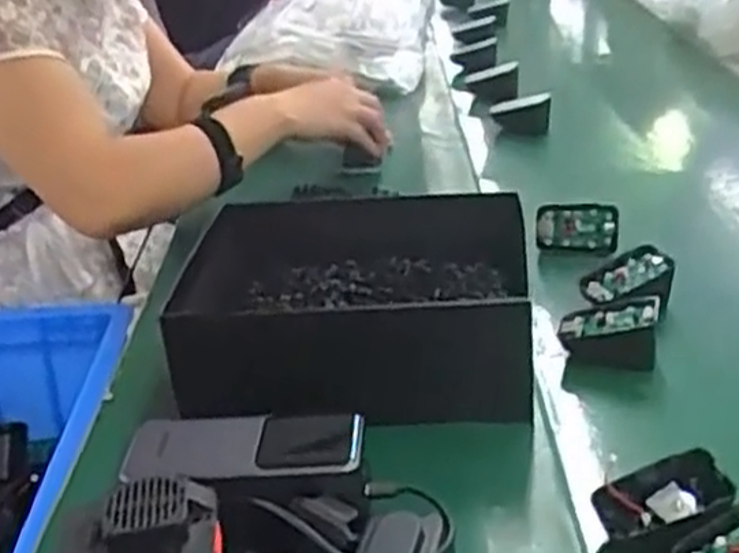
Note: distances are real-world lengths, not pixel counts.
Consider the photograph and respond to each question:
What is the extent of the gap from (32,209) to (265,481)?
0.610 metres

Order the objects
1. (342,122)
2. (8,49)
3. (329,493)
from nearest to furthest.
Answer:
(329,493)
(8,49)
(342,122)

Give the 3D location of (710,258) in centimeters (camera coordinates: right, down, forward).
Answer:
(33.0, -1.7, 95.7)

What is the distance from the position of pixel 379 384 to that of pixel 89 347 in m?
0.387

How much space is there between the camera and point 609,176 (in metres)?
1.108

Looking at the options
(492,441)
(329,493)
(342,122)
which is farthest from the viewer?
(342,122)

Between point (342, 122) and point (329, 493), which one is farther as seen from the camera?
point (342, 122)

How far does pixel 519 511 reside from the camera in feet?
1.819

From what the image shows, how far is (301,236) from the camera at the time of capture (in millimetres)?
767

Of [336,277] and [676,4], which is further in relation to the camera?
[676,4]

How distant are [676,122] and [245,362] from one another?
1247 mm

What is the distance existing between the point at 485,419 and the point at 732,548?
0.587 feet

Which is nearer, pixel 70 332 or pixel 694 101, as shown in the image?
pixel 70 332

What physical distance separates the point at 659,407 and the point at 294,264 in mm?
287

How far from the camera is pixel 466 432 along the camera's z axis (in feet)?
2.033

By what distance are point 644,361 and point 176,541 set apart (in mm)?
355

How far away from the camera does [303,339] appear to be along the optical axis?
630 mm

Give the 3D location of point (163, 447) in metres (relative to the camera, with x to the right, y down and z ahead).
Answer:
(-0.115, 0.095, 0.558)

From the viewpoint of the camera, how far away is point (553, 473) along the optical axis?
0.585 meters

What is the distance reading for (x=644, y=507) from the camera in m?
0.531

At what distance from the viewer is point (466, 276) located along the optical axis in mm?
732

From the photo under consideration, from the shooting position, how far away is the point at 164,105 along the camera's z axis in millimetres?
1296

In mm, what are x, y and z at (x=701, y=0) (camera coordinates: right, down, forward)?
(545, -453, 1618)
